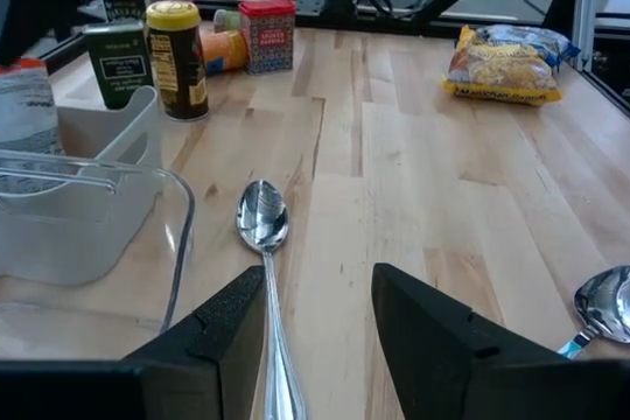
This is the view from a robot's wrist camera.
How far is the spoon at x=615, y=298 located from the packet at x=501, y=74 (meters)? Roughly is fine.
Approximately 0.31m.

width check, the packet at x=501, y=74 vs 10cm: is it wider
no

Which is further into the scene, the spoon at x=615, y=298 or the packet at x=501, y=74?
The packet, it's more distant.

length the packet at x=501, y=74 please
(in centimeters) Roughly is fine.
12cm.

